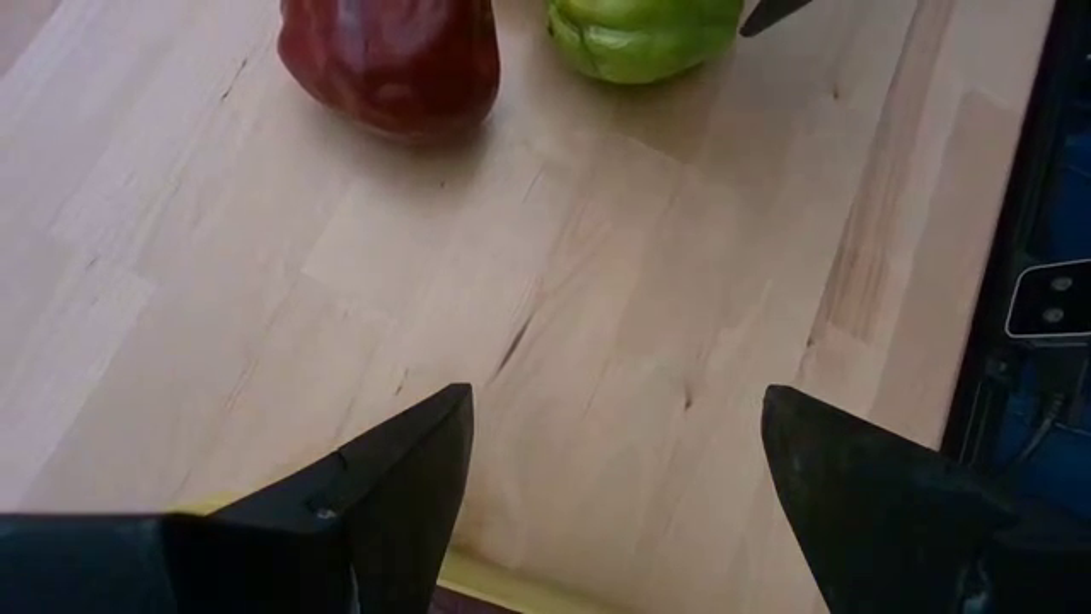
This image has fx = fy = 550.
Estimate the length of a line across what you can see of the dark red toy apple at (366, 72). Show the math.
Actual size ≈ 8.2 cm
Endpoints: (290, 72), (500, 72)
Size in the image = 500 - 290 = 210 px
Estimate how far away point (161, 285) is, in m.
0.227
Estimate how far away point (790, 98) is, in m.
0.306
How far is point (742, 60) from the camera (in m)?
0.303
